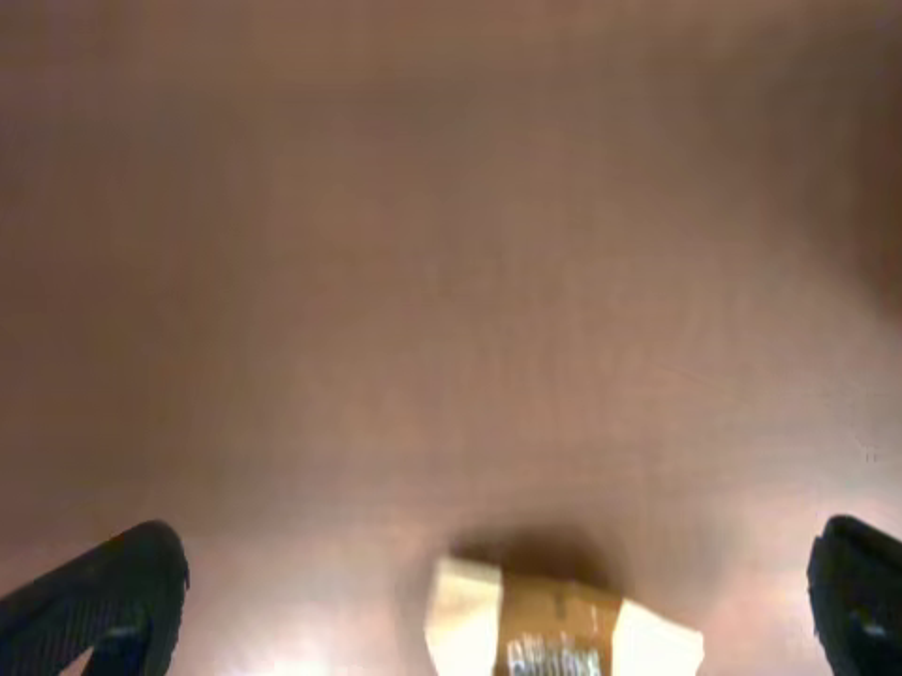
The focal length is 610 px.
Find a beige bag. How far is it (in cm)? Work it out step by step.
Pixel: (517, 626)
Edges: (427, 617), (658, 617)
Size in the image = 658 - 427 = 231 px
Physical size ≈ 13.2 cm
Distance = focal length × physical size / size in the image = 610 × 13.2 / 231 = 34.9 cm
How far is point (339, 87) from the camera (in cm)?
35.9
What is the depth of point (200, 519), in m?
0.380
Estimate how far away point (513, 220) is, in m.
0.361
